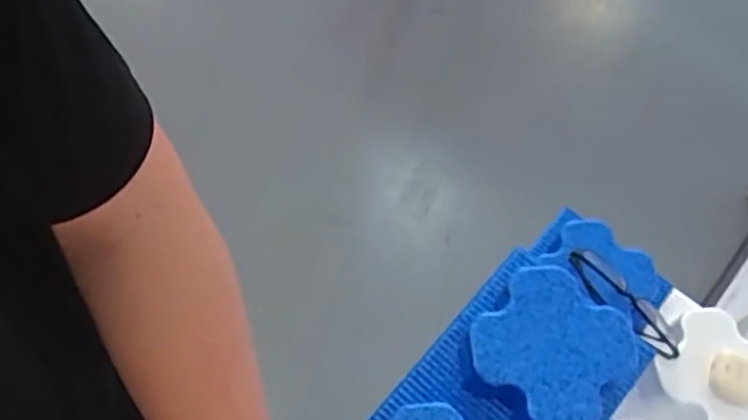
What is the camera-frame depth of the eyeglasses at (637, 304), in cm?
74.5
